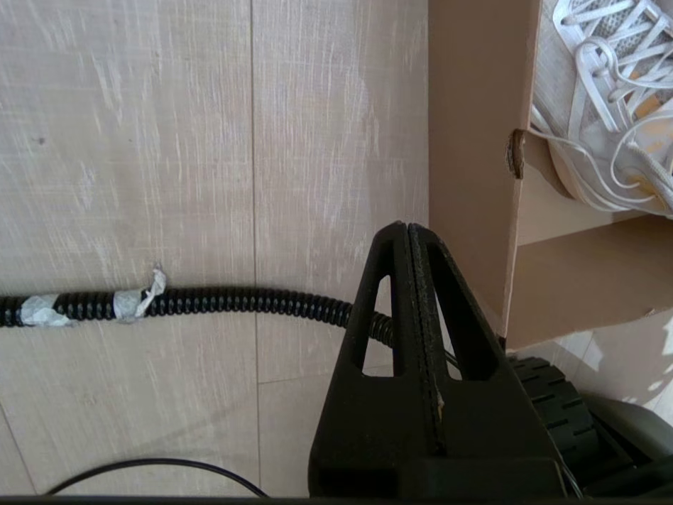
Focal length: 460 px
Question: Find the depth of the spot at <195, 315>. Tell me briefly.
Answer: The spot at <195, 315> has a depth from the camera of 14.5 inches.

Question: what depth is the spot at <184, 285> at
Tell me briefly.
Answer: The spot at <184, 285> is at a depth of 14.0 inches.

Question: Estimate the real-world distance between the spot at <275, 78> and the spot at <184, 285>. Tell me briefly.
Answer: Between the spot at <275, 78> and the spot at <184, 285>, the distance is 6.5 inches.

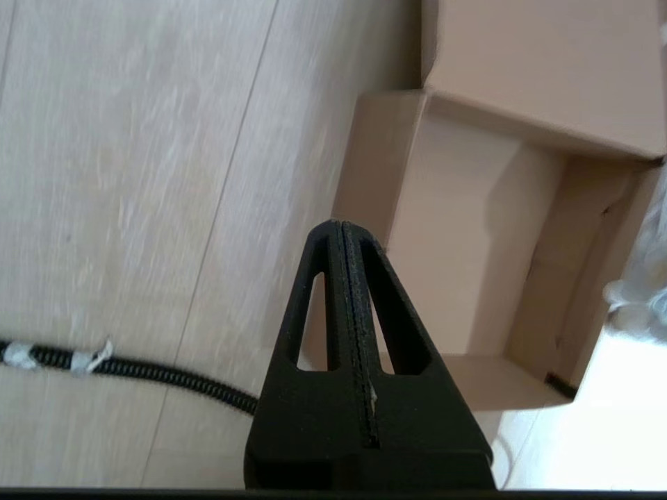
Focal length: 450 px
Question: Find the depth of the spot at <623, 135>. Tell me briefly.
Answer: The spot at <623, 135> has a depth from the camera of 19.1 inches.

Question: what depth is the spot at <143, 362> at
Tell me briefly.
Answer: The spot at <143, 362> is at a depth of 17.8 inches.

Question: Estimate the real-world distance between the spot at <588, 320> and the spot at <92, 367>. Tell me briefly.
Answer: Between the spot at <588, 320> and the spot at <92, 367>, the distance is 21.7 inches.

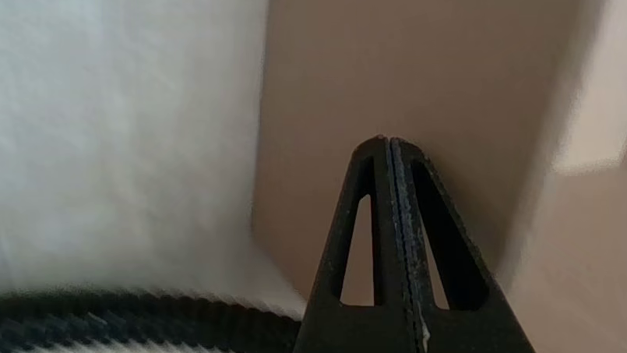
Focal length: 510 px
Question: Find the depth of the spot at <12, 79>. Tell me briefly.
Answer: The spot at <12, 79> has a depth from the camera of 6.0 inches.

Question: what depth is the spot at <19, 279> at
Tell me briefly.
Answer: The spot at <19, 279> is at a depth of 6.9 inches.

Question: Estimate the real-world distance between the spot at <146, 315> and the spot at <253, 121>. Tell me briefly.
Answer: Between the spot at <146, 315> and the spot at <253, 121>, the distance is 3.3 inches.

